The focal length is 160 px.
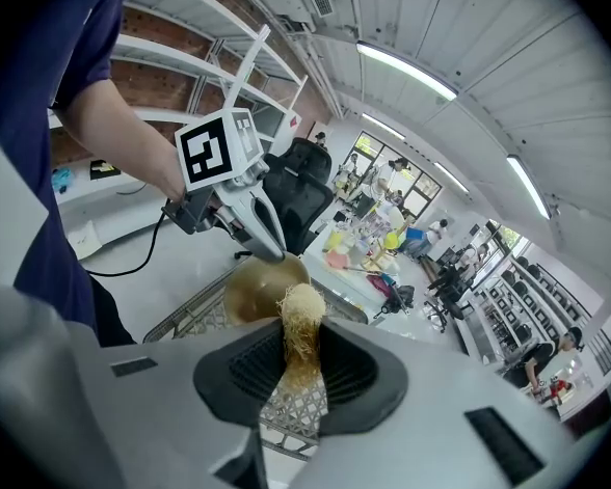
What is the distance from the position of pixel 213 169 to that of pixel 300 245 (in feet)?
3.43

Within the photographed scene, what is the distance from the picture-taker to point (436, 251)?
447.1 centimetres

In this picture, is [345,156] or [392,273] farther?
[345,156]

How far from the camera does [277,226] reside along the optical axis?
233 mm

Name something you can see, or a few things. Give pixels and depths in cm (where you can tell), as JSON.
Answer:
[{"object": "wire-mesh rack", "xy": [184, 315]}, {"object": "scrubber", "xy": [301, 322], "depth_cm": 9.2}, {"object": "bowl", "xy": [258, 286], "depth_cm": 22.1}]

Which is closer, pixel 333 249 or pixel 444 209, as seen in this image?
pixel 333 249

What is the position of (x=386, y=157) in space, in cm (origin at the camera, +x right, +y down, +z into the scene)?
(257.9, -276.3, 428.8)

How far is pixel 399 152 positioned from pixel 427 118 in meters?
2.20

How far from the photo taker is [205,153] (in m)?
0.12

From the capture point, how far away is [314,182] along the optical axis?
0.79 m

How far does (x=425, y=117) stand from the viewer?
197.2cm

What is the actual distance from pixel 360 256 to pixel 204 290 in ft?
2.21

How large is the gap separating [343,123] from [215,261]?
17.191 ft

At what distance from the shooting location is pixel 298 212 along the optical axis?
3.223 feet

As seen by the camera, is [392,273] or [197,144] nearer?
[197,144]

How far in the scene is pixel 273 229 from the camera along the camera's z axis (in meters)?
0.23

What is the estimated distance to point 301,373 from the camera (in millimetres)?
92

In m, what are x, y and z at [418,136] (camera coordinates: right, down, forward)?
(2.447, -2.306, 2.534)
